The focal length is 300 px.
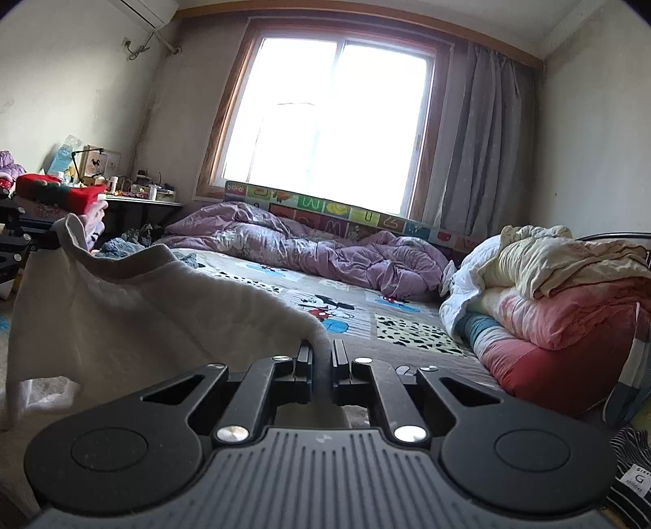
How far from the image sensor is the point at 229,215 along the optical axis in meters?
1.72

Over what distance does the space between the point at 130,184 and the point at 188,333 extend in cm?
224.5

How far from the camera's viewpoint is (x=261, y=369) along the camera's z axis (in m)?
0.09

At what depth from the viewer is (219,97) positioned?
1868 millimetres

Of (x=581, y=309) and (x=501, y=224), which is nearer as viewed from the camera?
(x=581, y=309)

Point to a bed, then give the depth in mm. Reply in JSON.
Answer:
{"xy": [358, 321], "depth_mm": 900}

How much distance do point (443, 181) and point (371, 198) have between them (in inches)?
19.18

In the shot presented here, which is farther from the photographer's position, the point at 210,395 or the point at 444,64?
the point at 444,64

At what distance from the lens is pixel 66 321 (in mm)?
139

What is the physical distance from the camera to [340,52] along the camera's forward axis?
178.0 cm

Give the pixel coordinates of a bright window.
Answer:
(325, 110)

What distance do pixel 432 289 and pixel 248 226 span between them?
1038mm

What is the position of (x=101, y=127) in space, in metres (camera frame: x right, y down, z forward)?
(-1.559, -1.037, 1.516)

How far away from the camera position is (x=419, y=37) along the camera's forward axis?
1.64 meters

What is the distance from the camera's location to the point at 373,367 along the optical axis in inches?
3.62

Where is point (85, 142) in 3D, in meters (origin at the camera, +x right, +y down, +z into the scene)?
(-1.594, -0.891, 1.417)

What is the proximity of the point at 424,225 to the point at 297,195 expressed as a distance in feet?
2.67

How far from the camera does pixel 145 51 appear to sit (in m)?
1.59

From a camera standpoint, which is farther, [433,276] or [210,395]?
[433,276]

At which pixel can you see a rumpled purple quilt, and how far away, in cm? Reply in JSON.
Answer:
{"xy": [309, 248], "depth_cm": 158.6}
